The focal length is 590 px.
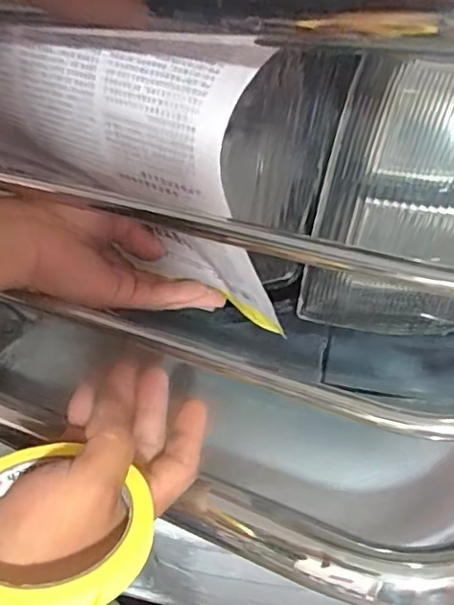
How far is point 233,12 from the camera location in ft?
0.822

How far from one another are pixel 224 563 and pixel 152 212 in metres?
0.246

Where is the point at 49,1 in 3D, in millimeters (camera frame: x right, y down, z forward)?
(-85, -141, 306)

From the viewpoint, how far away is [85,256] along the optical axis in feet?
1.213

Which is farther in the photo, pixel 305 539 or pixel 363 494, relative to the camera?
pixel 363 494

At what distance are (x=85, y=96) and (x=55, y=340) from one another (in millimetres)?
242

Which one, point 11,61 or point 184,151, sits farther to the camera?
point 11,61

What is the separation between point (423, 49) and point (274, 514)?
22.9cm

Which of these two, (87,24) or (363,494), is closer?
(87,24)

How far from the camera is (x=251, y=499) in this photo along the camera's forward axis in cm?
32.8

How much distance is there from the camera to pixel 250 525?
0.315 metres

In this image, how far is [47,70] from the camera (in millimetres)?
350

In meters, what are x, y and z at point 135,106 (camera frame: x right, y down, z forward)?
(-0.046, -0.097, 0.316)

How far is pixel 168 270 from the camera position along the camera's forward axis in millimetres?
441

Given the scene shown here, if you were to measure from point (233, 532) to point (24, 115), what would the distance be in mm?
284

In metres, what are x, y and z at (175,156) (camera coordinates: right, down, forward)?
(-0.026, -0.071, 0.311)

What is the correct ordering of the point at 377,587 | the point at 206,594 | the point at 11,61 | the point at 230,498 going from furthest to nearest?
the point at 206,594 > the point at 11,61 > the point at 230,498 > the point at 377,587

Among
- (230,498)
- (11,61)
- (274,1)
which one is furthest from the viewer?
(11,61)

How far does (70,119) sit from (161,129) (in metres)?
0.071

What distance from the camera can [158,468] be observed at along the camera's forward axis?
0.311 meters

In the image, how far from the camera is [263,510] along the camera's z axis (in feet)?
1.049

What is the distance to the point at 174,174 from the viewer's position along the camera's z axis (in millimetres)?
319

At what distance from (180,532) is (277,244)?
8.92 inches
